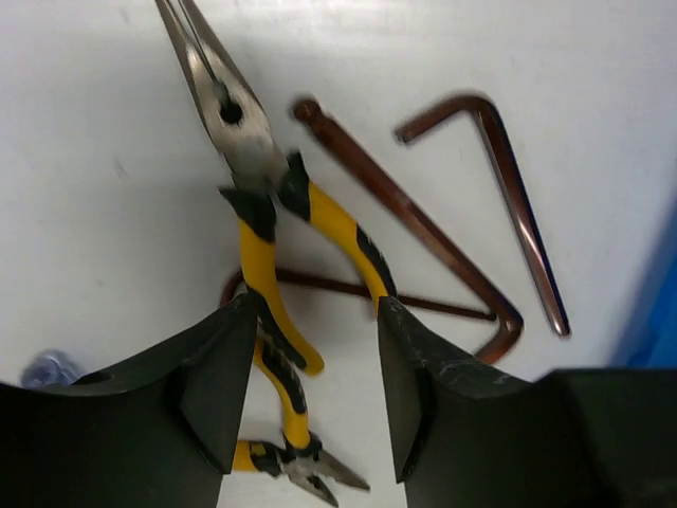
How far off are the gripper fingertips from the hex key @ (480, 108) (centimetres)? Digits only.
10.5
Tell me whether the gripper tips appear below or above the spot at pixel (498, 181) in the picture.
below
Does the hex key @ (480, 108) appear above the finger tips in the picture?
yes
